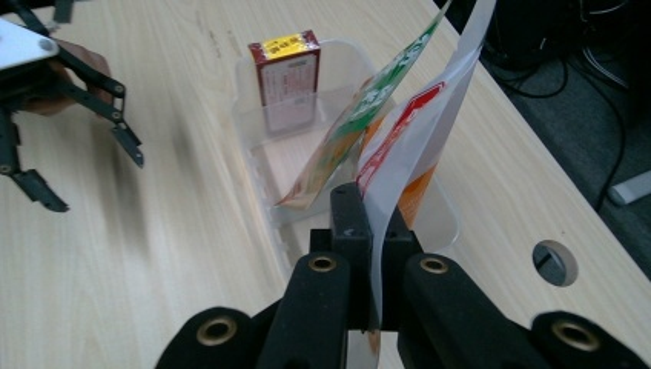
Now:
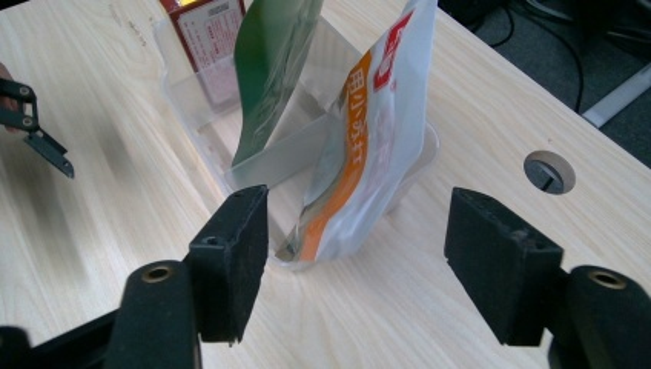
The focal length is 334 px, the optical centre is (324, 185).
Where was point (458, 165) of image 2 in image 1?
[473, 236]
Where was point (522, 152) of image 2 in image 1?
[535, 238]
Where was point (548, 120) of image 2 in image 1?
[567, 213]
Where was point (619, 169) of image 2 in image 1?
[621, 276]
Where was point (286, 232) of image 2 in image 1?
hidden
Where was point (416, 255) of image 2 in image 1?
hidden
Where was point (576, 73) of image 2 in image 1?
[618, 142]
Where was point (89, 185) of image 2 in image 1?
[150, 177]
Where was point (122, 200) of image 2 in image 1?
[174, 198]
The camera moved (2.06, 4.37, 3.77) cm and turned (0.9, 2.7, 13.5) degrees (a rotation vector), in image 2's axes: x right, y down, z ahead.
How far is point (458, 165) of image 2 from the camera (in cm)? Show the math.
In image 1: (473, 236)
Lens distortion: small
Corrected for the turn = (473, 236) rotated by (-0.9, -2.7, -13.5) degrees = (463, 207)
Shift in y = 207 - 165 = 42 px
Pixels from centre = 207 - 185 = 22 px
Depth = (focal length × move down - pixels from centre × move ahead) / shift = (334 × 4.37 - 22 × 3.77) / 42 = (1459.58 - 82.94) / 42 = 1376.64 / 42 = 32.8 cm
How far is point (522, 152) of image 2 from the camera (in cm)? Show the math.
In image 1: (535, 238)
Lens distortion: small
Corrected for the turn = (535, 238) rotated by (-0.9, -2.7, -13.5) degrees = (521, 194)
Shift in y = 194 - 152 = 42 px
Pixels from centre = 194 - 185 = 9 px
Depth = (focal length × move down - pixels from centre × move ahead) / shift = (334 × 4.37 - 9 × 3.77) / 42 = (1459.58 - 33.93) / 42 = 1425.65 / 42 = 33.9 cm
